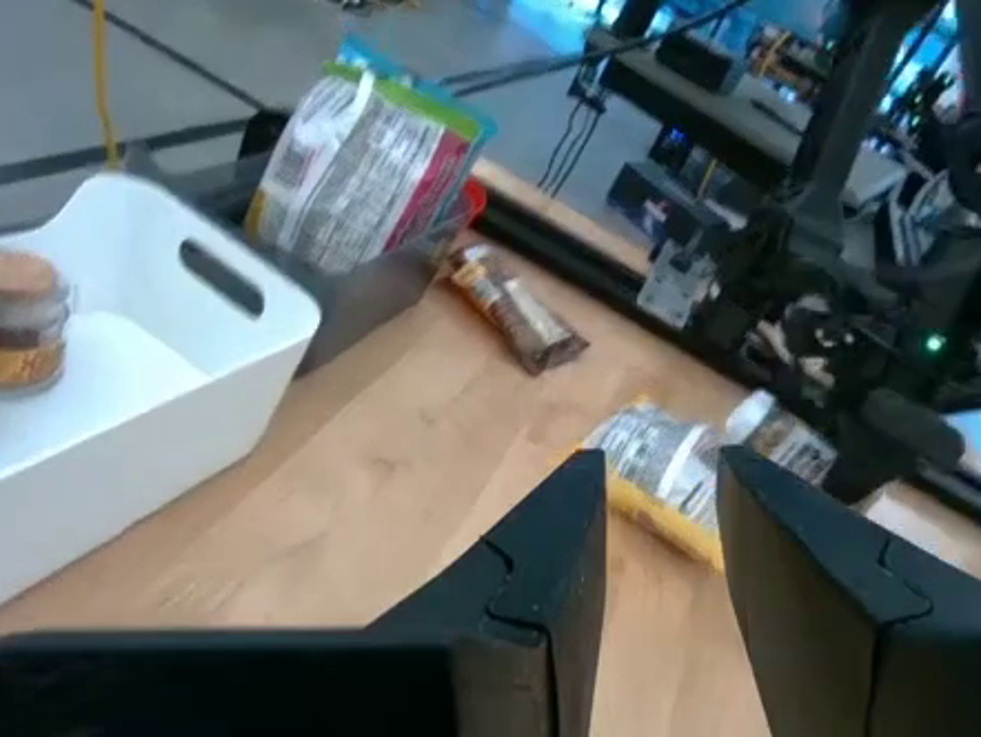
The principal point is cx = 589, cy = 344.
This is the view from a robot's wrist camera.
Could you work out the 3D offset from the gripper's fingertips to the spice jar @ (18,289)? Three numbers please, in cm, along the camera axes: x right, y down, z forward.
(-24.6, -4.2, 18.5)
